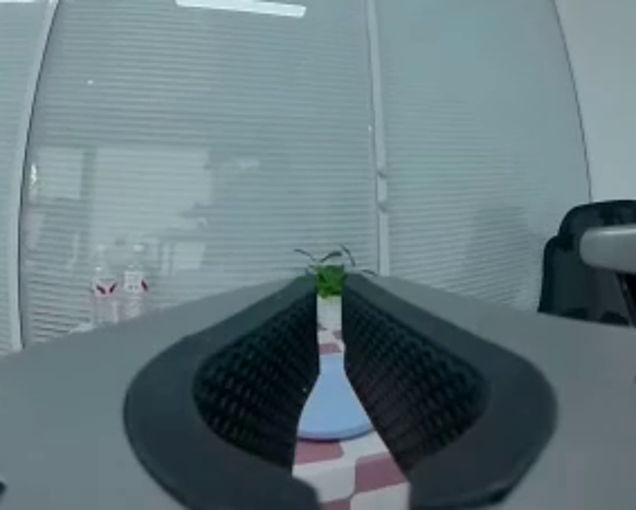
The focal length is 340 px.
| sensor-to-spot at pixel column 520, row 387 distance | 0.058 m |
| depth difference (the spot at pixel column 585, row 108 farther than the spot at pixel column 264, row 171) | 0.269 m |
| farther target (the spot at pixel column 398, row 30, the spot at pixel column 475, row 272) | the spot at pixel column 475, row 272 |
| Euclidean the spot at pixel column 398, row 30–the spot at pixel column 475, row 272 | 0.925 m |
